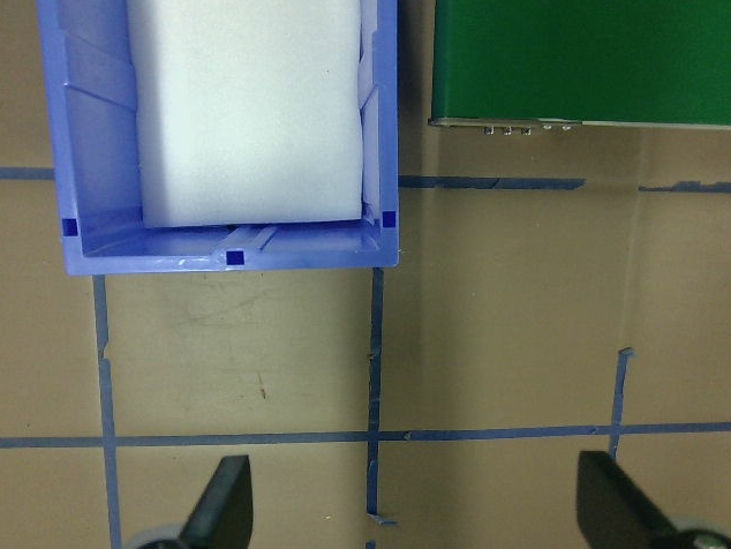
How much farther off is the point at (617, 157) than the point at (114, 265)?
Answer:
0.151 m
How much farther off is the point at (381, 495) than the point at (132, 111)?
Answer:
0.125 m
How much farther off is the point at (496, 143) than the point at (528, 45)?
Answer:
0.083 m
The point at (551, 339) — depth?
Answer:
0.507 m
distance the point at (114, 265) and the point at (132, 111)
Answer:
0.141 m
